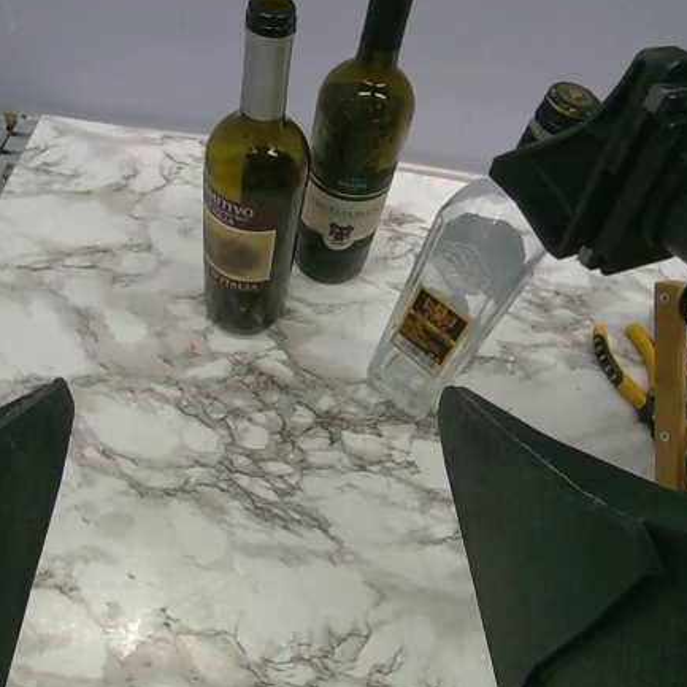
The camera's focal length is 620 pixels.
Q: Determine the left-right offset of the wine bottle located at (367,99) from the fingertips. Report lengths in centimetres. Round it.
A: 7 right
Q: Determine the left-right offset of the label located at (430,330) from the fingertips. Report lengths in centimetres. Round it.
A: 11 right
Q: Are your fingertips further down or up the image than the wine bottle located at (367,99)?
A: down
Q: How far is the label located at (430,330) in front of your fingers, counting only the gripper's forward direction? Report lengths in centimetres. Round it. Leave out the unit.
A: 20
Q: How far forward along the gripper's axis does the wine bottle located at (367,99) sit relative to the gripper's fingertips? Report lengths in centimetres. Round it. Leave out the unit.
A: 33
